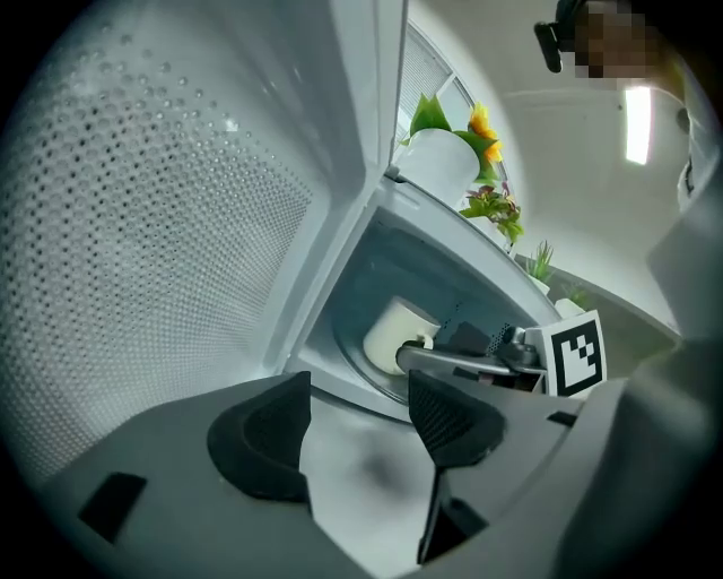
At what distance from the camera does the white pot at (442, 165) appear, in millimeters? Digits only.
161

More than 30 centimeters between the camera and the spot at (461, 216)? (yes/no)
no

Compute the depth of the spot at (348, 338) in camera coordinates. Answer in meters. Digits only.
0.258

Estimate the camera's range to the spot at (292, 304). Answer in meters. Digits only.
0.107

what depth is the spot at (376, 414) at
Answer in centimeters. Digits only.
19.8

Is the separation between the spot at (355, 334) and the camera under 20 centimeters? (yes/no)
no

